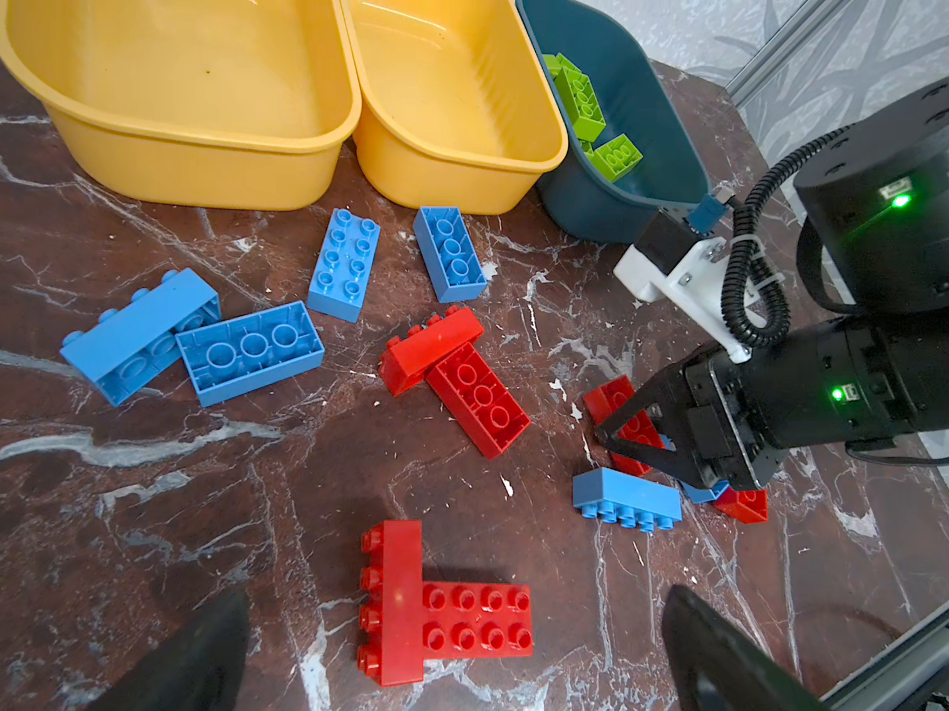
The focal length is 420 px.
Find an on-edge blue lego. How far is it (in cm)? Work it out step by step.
Pixel: (124, 352)
Opposite edges: (126, 307), (170, 364)
Apparent size = sqrt((170 - 126)**2 + (364 - 307)**2) = 72 px
Physical size ~ 3.3 cm
Distance = focal length * physical size / apparent size = 420 * 3.3 / 72 = 19.2 cm
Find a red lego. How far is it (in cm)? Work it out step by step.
Pixel: (462, 379)
Opposite edges: (455, 419), (501, 383)
Apparent size = sqrt((501 - 455)**2 + (419 - 383)**2) = 58 px
Physical size ~ 3.8 cm
Distance = focal length * physical size / apparent size = 420 * 3.8 / 58 = 27.5 cm
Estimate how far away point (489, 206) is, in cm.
33.6
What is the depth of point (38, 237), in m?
0.22
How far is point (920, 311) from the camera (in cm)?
17.4
